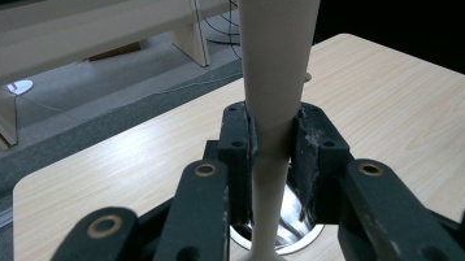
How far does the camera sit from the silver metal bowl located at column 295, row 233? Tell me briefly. It's about 33.9cm away.
